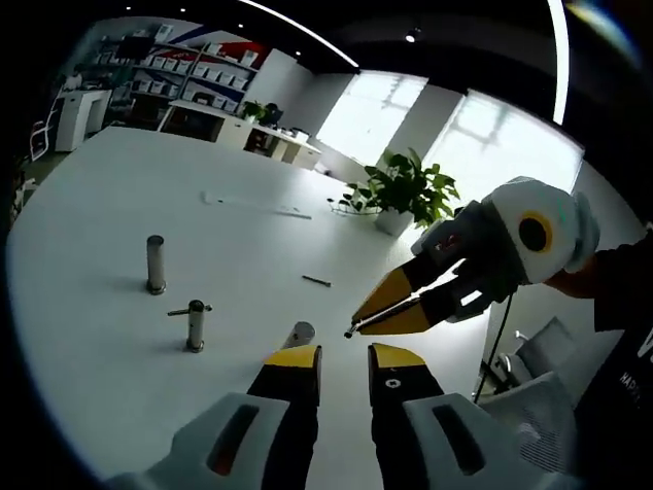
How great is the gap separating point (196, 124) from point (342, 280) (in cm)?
479.4

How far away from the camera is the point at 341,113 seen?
3.717m

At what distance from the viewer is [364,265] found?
51.7 centimetres

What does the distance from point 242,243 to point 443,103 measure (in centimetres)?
325.7

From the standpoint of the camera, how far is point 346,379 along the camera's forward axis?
0.224m

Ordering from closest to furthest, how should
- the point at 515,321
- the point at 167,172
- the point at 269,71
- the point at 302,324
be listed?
the point at 302,324 < the point at 167,172 < the point at 515,321 < the point at 269,71

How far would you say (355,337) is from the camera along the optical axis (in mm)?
296

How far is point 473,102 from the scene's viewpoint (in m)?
1.978

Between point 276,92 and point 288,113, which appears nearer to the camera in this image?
point 276,92

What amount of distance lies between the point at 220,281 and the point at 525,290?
251.6cm

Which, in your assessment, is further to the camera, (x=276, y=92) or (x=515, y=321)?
(x=276, y=92)

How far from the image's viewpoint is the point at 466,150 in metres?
2.123

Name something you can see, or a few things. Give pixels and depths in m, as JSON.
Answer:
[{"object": "loose cotter pin", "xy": [316, 281], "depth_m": 0.369}]

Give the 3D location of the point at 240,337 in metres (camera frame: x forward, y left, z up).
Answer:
(0.210, 0.095, -0.099)

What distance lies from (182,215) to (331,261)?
1.005 feet

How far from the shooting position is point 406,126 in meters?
2.653

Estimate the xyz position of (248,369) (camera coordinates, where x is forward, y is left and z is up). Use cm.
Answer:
(18.2, 8.0, -12.3)

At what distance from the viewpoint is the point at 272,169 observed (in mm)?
867
